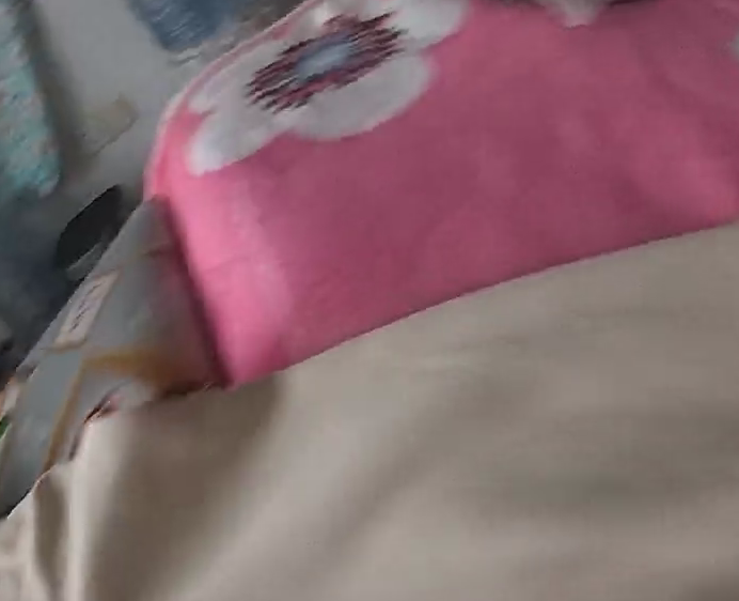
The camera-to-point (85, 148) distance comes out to one hundred sixty-one centimetres.
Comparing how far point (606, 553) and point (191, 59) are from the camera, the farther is point (191, 59).
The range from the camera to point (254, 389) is thirty centimetres.
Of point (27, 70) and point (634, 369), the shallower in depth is point (634, 369).
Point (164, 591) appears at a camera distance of twenty-five centimetres.
